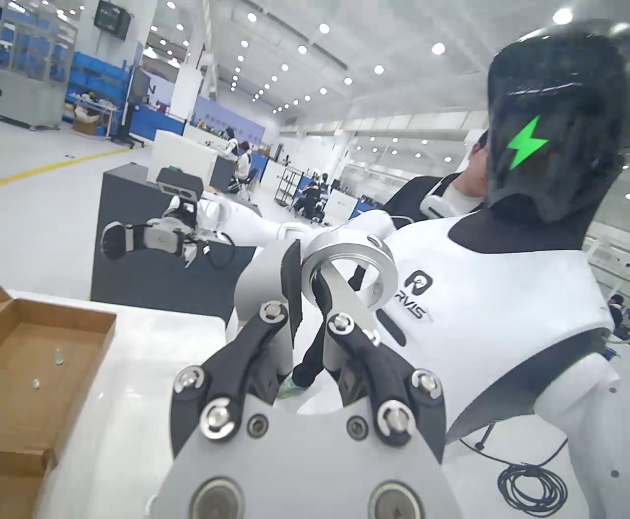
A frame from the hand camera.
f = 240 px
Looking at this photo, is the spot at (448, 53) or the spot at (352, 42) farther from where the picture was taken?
The spot at (352, 42).
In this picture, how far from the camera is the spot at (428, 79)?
About 16.1 ft.
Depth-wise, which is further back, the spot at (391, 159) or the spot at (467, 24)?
The spot at (391, 159).
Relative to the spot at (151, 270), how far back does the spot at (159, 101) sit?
About 15.2 ft.
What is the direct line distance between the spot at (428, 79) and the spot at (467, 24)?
About 5.6 ft.
